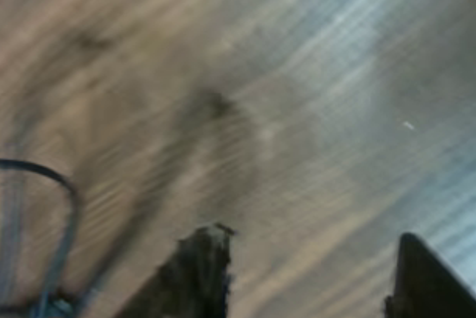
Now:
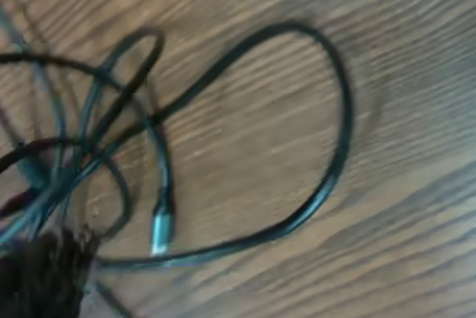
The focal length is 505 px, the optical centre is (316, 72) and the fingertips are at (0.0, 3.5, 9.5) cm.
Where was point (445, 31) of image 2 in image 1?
[333, 98]
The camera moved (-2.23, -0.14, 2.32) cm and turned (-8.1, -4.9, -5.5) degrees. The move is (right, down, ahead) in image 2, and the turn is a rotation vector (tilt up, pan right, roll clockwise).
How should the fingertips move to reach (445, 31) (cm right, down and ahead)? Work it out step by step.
In image 1: (333, 98)
Lens distortion: small
Without the rotation = (333, 98) rotated by (8.1, 4.9, 5.5) degrees = (377, 30)
Parallax in x = 377 − 445 = -68 px
Pixels from centre = 377 − 316 = 61 px
Depth = (focal length × move right − pixels from centre × move ahead) / parallax = (505 × (-2.23) − 61 × 2.32) / (-68) = (-1126.15 − 141.52) / (-68) = -1267.67 / (-68) = 18.6 cm
Right of the camera = (x − centre x) × depth / focal length = (445 − 316) × 18.6 / 505 = 4.8 cm
Down from the camera = (y − centre y) × depth / focal length = (31 − 72) × 18.6 / 505 = -1.5 cm
Offset = (right, down, depth) − fingertips = (4.8, -1.5, 18.6) − (0.0, 3.5, 9.5) = (4.8, -5.0, 9.1) cm
Between the fingers? no
